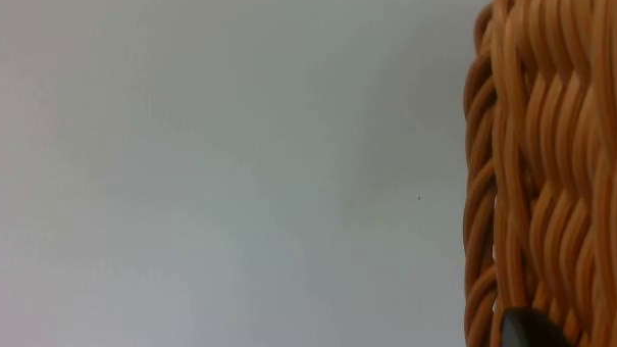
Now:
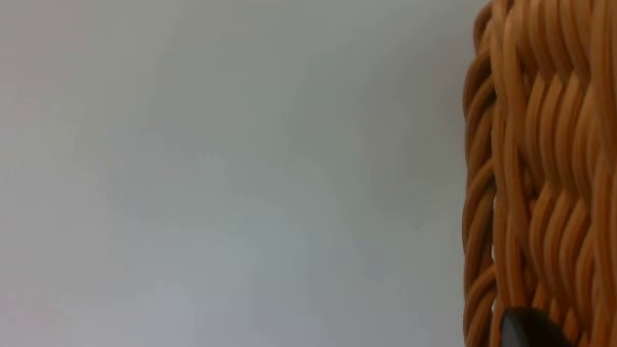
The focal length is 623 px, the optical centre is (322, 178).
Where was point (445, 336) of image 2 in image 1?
[389, 308]
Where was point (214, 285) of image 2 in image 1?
[159, 276]
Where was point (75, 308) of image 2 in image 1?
[23, 308]
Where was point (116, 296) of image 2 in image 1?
[62, 294]
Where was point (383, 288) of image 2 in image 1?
[326, 267]
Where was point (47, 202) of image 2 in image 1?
out of view
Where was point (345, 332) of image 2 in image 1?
[291, 311]
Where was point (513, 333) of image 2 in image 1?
on the gripper
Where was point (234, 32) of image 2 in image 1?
[157, 34]
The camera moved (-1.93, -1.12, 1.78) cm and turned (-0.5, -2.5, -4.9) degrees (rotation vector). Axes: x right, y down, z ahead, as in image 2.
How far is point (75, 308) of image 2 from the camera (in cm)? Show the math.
In image 1: (23, 308)
Lens distortion: small
With the camera's turn undone = (23, 308) rotated by (0.5, 2.5, 4.9) degrees = (47, 276)
Disparity in y = 276 - 308 = -32 px
Pixels from centre = 276 - 178 = 98 px
Depth = (focal length * move down - pixels from centre * move ahead) / disparity = (623 * (-1.12) - 98 * 1.78) / (-32) = (-697.76 - 174.44) / (-32) = -872.2 / (-32) = 27.3 cm
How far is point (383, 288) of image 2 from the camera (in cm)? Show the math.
In image 1: (326, 267)
Lens distortion: small
With the camera's turn undone = (326, 267) rotated by (0.5, 2.5, 4.9) degrees = (346, 263)
Disparity in x = 346 - 383 = -37 px
Pixels from centre = 346 - 322 = 24 px
Depth = (focal length * move right - pixels from centre * move ahead) / disparity = (623 * (-1.93) - 24 * 1.78) / (-37) = (-1202.39 - 42.72) / (-37) = -1245.11 / (-37) = 33.7 cm
